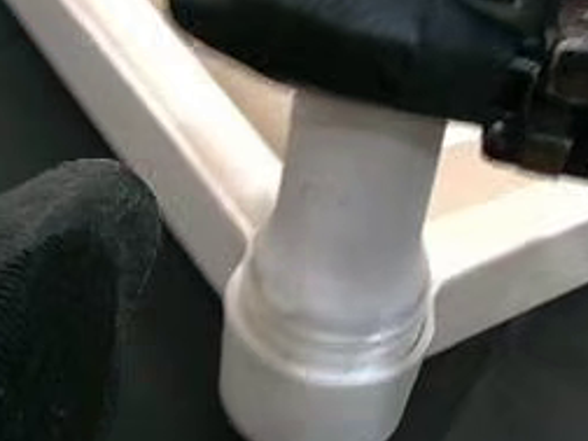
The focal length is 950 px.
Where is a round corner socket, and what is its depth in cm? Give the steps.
Location: (304, 411)
Opposite edges: (223, 356), (406, 394)
Size in pixels = √((406 - 223)² + (394 - 356)²) = 187 px
Actual size ≈ 5.1 cm
Depth = focal length · actual size / size in pixels = 950 · 5.1 / 187 = 25.9 cm
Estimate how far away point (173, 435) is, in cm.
25.8
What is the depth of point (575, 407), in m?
0.301
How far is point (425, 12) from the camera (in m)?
0.183
